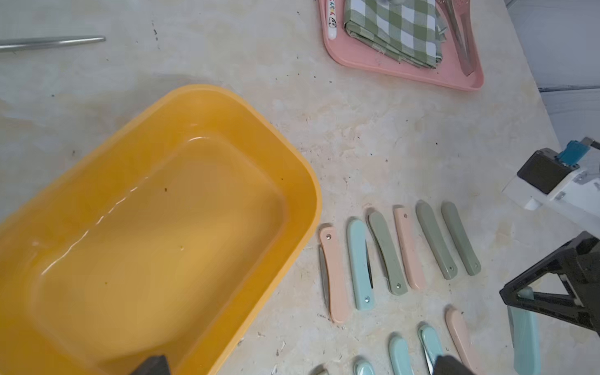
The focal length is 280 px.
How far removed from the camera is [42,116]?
224 mm

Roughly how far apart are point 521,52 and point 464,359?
2.059 ft

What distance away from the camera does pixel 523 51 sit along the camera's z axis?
65.2cm

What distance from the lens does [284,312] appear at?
26.8 cm

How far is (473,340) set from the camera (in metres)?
0.381

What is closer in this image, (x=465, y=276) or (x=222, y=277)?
(x=222, y=277)

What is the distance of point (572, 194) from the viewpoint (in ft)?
0.798

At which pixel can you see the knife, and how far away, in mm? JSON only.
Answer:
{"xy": [525, 344], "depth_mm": 379}

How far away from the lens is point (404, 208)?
377 mm

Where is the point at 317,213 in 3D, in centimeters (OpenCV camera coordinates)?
(1.7, 2.5, 27.2)

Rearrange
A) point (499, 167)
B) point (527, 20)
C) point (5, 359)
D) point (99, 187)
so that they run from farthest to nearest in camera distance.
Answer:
point (527, 20) > point (499, 167) > point (99, 187) > point (5, 359)

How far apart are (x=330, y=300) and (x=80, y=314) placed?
8.63 inches

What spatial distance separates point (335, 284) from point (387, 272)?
80mm

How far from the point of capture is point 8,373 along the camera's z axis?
0.514 feet

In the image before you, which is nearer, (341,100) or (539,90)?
(341,100)

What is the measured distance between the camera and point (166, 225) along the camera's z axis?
23.4 cm

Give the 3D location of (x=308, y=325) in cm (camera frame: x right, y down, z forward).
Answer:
(0.8, 13.2, 27.7)

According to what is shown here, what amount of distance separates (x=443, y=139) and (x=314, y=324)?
339 mm
